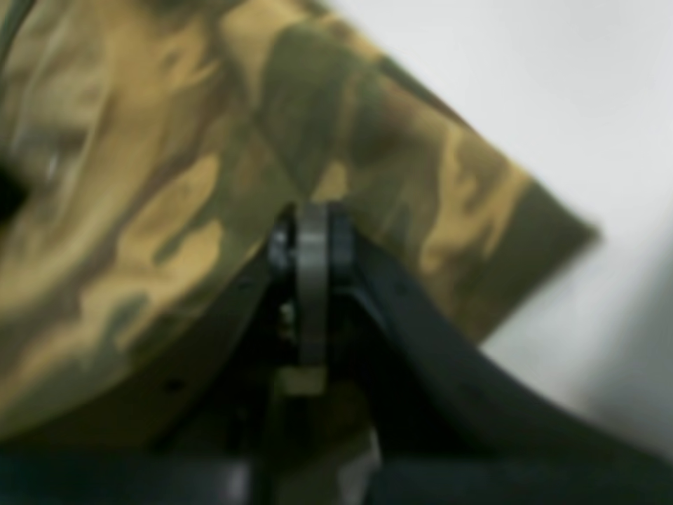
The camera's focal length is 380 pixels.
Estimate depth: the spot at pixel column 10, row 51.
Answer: 15.6 cm
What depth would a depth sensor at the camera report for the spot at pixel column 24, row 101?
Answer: 15.6 cm
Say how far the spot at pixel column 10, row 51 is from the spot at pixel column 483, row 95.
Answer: 19.1 cm
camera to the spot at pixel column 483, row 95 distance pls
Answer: 11.1 cm
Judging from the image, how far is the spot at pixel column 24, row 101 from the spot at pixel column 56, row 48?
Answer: 2.7 cm
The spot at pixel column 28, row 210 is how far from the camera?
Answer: 15.8 cm
